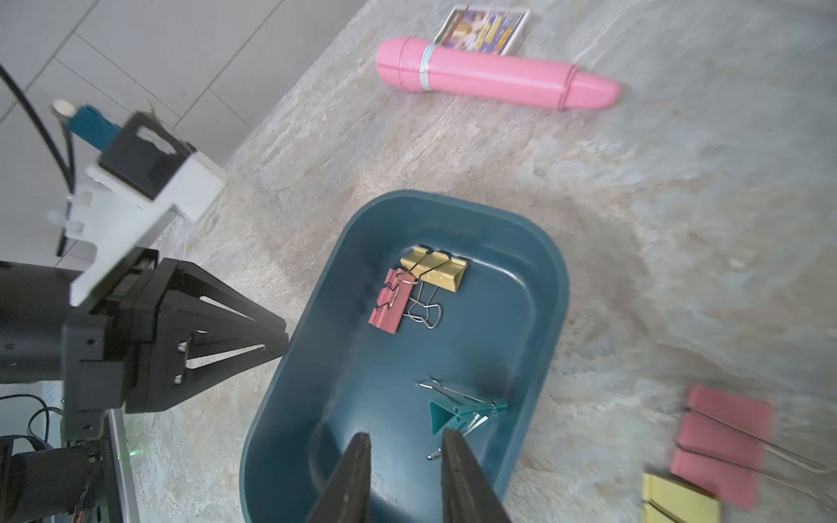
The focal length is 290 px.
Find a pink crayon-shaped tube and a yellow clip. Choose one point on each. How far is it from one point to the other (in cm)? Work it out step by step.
Pink crayon-shaped tube: pixel (416, 66), depth ≈ 29.7 cm
Yellow clip: pixel (678, 502), depth ≈ 15.6 cm
Offset across the image ≈ 33.8 cm
Depth offset = 29.7 - 15.6 = 14.1 cm
Distance = sqrt(offset across the image^2 + depth offset^2) = sqrt(33.8^2 + 14.1^2) = 36.6 cm
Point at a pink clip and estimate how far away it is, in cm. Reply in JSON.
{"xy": [393, 297], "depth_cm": 25.4}
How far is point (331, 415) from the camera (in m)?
0.257
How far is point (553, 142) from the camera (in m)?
0.257
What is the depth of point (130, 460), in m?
0.342
